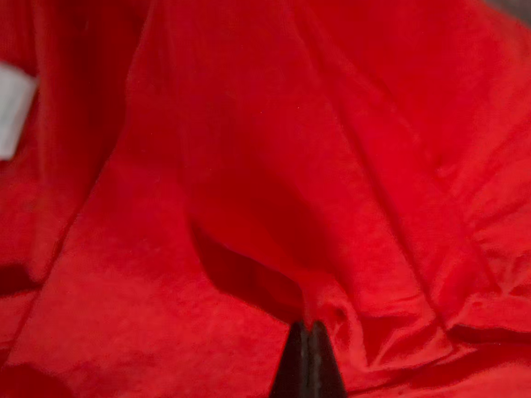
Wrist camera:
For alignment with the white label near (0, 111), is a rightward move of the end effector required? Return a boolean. False
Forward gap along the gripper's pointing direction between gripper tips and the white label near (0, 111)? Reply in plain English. The forward distance from the fingertips along the approach axis to the white label near (0, 111) is 31 mm.
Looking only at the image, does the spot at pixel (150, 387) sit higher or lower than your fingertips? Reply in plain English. The spot at pixel (150, 387) is lower in the image.
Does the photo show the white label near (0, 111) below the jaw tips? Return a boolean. False.
